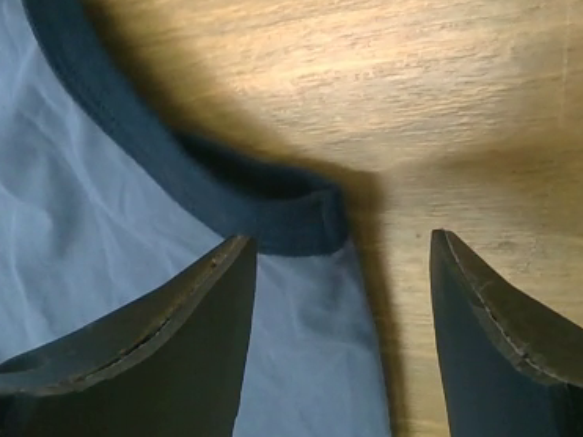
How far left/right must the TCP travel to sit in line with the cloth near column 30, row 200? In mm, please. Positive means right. -125
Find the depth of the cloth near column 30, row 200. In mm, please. 241
